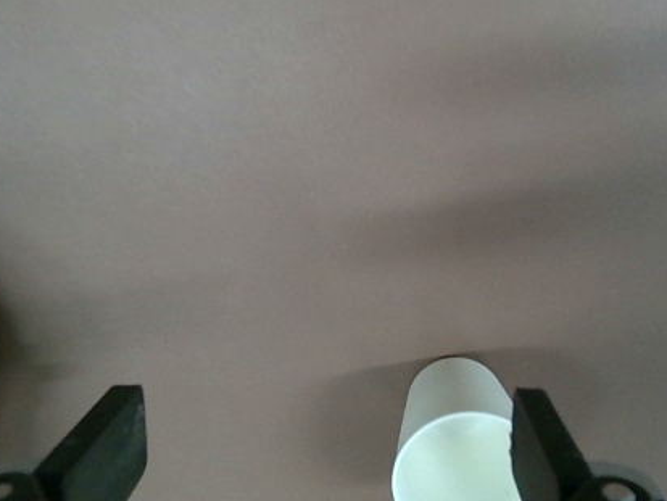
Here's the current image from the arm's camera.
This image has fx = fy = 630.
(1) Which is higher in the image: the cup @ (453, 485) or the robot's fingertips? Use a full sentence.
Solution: In the image, the robot's fingertips appear higher than the cup @ (453, 485).
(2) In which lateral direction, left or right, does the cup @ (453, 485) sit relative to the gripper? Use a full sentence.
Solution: In this image, the cup @ (453, 485) sits on the gripper's right.
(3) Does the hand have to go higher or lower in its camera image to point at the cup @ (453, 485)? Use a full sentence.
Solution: Going by the hand-eye camera, the hand must shift toward the cup @ (453, 485) down.
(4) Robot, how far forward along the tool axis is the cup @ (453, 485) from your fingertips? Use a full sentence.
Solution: The approach depth from the fingertips to the cup @ (453, 485) is about 6.9 inches.
